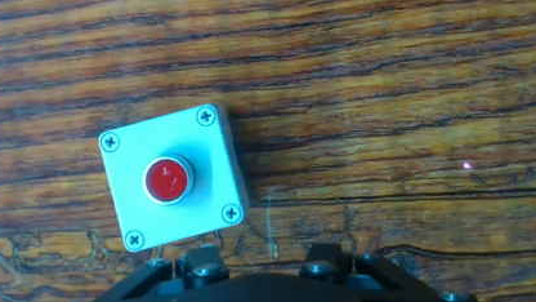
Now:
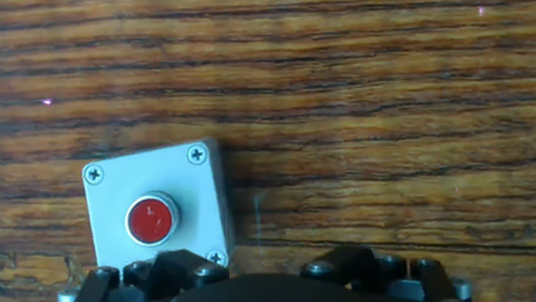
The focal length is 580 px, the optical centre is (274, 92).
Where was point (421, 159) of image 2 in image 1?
[422, 112]
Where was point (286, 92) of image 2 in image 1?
[287, 57]
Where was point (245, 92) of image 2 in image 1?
[248, 60]
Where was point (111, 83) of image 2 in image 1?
[118, 61]
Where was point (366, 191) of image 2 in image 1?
[371, 147]
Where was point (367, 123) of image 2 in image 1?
[368, 81]
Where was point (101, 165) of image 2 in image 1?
[116, 133]
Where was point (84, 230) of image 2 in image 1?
[103, 204]
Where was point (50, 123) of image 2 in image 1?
[64, 104]
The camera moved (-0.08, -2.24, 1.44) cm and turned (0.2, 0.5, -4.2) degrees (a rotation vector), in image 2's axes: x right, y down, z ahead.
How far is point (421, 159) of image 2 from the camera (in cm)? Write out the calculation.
Same point in image 1: (422, 112)
Lens distortion: small
Corrected for the turn = (422, 112) rotated by (-0.2, -0.5, 4.2) degrees = (415, 125)
Shift in y = 125 - 159 = -34 px
Pixels from centre = 125 - 92 = 33 px
Depth = (focal length * move down - pixels from centre * move ahead) / shift = (580 * (-2.24) - 33 * 1.44) / (-34) = (-1299.2 - 47.52) / (-34) = -1346.72 / (-34) = 39.6 cm
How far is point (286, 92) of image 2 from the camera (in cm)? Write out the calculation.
Same point in image 1: (287, 57)
Lens distortion: small
Corrected for the turn = (287, 57) rotated by (-0.2, -0.5, 4.2) degrees = (284, 60)
Shift in y = 60 - 92 = -32 px
Pixels from centre = 60 - 92 = -32 px
Depth = (focal length * move down - pixels from centre * move ahead) / shift = (580 * (-2.24) - (-32) * 1.44) / (-32) = (-1299.2 - (-46.08)) / (-32) = -1253.12 / (-32) = 39.2 cm
